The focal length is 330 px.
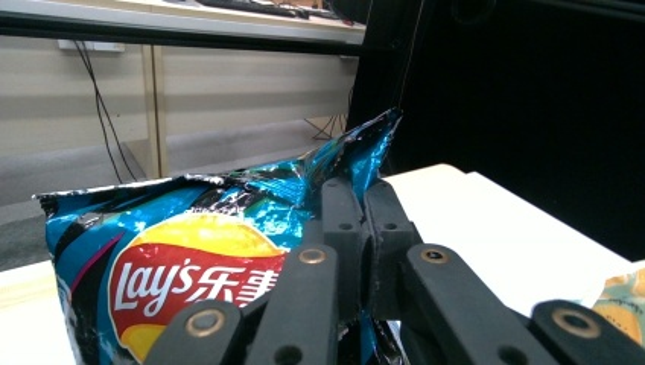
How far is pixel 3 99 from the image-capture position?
0.951m

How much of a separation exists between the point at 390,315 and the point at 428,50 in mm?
1592

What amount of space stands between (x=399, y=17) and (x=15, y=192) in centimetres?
160.3

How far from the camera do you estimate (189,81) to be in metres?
1.334

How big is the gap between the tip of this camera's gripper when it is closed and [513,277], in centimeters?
39.0

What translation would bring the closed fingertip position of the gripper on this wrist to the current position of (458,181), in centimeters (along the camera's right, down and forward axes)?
(23.6, -0.9, 48.2)

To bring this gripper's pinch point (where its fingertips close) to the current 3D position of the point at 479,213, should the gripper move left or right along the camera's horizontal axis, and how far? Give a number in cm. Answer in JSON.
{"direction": "right", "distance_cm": 23.9}

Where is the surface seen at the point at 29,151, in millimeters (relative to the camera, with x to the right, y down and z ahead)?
(-949, -102, 1061)

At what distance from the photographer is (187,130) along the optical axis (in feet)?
4.763

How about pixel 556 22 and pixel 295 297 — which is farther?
pixel 556 22

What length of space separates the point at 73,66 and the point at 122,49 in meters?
0.154

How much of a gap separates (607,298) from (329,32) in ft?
5.191

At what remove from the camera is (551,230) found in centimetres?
52.6

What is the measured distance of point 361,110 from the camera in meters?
1.492

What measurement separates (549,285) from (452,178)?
0.239m

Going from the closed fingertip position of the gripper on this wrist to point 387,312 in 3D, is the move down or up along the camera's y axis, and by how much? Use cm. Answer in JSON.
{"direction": "down", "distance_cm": 2.6}

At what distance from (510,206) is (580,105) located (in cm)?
83.0

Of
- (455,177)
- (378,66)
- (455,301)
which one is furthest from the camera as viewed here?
(378,66)

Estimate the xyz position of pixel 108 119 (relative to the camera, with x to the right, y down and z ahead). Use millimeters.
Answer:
(-763, -227, 1169)

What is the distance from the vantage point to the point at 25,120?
1.008 m

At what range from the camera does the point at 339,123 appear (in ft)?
7.356

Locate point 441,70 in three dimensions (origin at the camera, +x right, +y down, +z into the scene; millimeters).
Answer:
(533, -502, 1471)

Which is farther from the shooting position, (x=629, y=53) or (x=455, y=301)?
(x=629, y=53)

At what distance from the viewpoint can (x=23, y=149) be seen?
104.9 cm

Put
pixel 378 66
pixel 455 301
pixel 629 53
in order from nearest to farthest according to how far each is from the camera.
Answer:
pixel 455 301 < pixel 629 53 < pixel 378 66

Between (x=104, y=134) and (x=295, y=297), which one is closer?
(x=295, y=297)

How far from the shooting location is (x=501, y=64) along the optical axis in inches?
50.51
